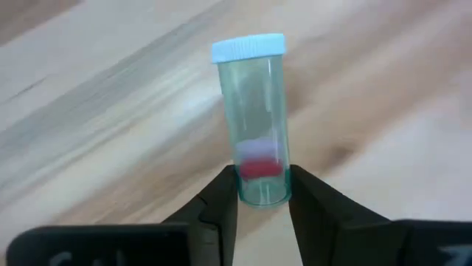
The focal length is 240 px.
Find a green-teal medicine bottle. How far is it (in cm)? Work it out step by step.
Location: (254, 119)
Opposite edges: (248, 35), (255, 205)
Span in pixels = √((255 - 248)² + (205 - 35)²) = 170 px
True span ≈ 6.3 cm
Distance = focal length × true span / span in pixels = 240 × 6.3 / 170 = 8.9 cm
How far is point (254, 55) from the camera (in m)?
0.080
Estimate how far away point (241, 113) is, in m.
0.088
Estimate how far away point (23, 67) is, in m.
0.141
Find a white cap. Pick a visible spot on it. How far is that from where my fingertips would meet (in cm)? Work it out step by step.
Where the fingertips would meet: at (260, 177), depth ≈ 11.0 cm
White cap: at (248, 47), depth ≈ 7.9 cm
Ahead = object depth - fingertip depth = 7.9 - 11.0 = -3.1 cm
Right of the fingertips ≈ -0.7 cm
Down from the fingertips ≈ -4.8 cm
Total distance = √(ahead² + right² + down²) = √((-3.1)² + (-0.7)² + (-4.8)²) = 5.8 cm
